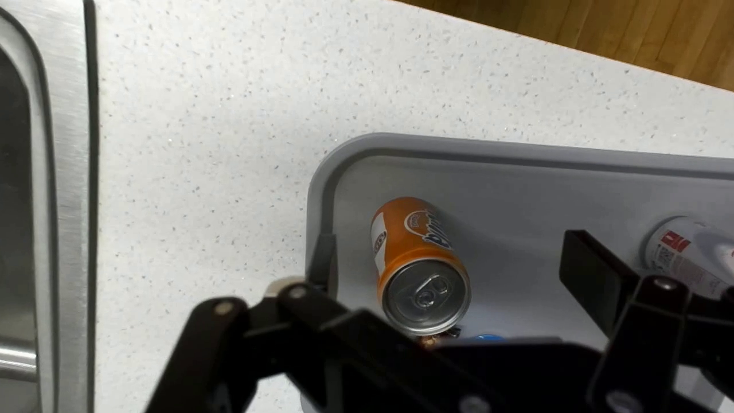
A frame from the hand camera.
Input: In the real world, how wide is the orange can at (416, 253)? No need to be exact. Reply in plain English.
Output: I'd put it at 2 in.
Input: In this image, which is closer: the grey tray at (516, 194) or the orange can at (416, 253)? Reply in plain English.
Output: Should be the orange can.
